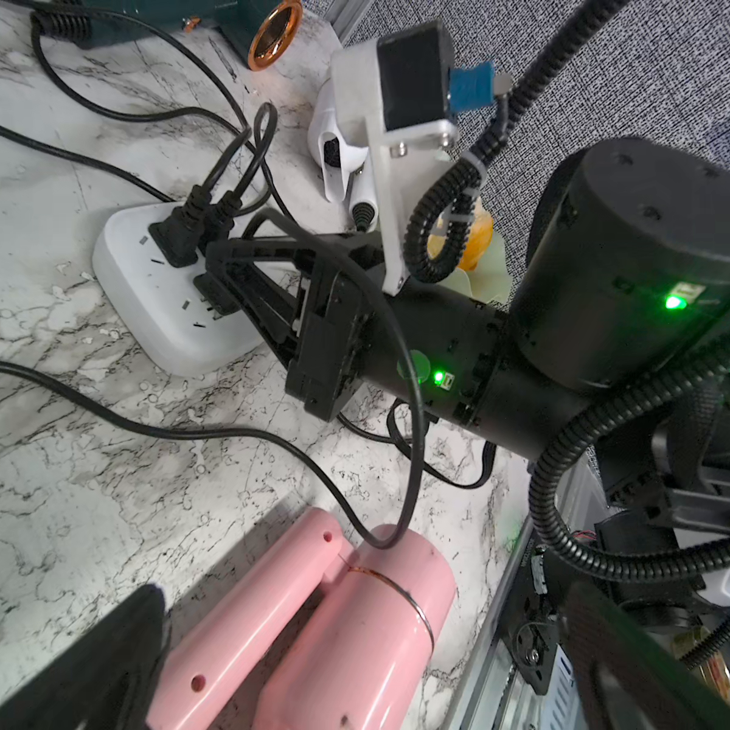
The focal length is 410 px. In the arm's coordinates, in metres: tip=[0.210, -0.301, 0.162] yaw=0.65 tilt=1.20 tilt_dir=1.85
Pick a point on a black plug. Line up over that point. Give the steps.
Black plug: pixel (176, 234)
Going straight down, the gripper lands at: (138, 632)
Gap right in the image ≈ -0.045 m (measured parallel to the ground, though from here the point appears right of the landing spot)
Gap up in the image ≈ 0.180 m
Image right, in the arm's axes = (cos(yaw), sin(yaw)) = (cos(0.65), sin(0.65)) = (0.796, 0.605)
Image up, in the arm's axes = (-sin(yaw), cos(yaw)) = (-0.605, 0.796)
Move = gap right × image right + gap up × image up = -0.045 × (0.796, 0.605) + 0.180 × (-0.605, 0.796) = (-0.145, 0.116) m
Target = tip + move = (0.210, -0.301) + (-0.145, 0.116) = (0.065, -0.185) m
Distance to move = √((-0.145)² + 0.116²) = 0.186 m
Lined up before the move (within 0.02 m)? 0.186 ≥ 0.02, so no
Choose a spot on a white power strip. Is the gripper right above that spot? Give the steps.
White power strip: pixel (193, 340)
Going straight down, the gripper lands at: (138, 632)
Gap right in the image ≈ -0.018 m (measured parallel to the ground, though from here the point appears right of the landing spot)
Gap up in the image ≈ 0.130 m
Image right, in the arm's axes = (cos(yaw), sin(yaw)) = (cos(0.65), sin(0.65)) = (0.796, 0.605)
Image up, in the arm's axes = (-sin(yaw), cos(yaw)) = (-0.605, 0.796)
Move = gap right × image right + gap up × image up = -0.018 × (0.796, 0.605) + 0.130 × (-0.605, 0.796) = (-0.093, 0.093) m
Target = tip + move = (0.210, -0.301) + (-0.093, 0.093) = (0.117, -0.208) m
Distance to move = √((-0.093)² + 0.093²) = 0.132 m
Lined up (within 0.02 m)? 0.132 ≥ 0.02, so no
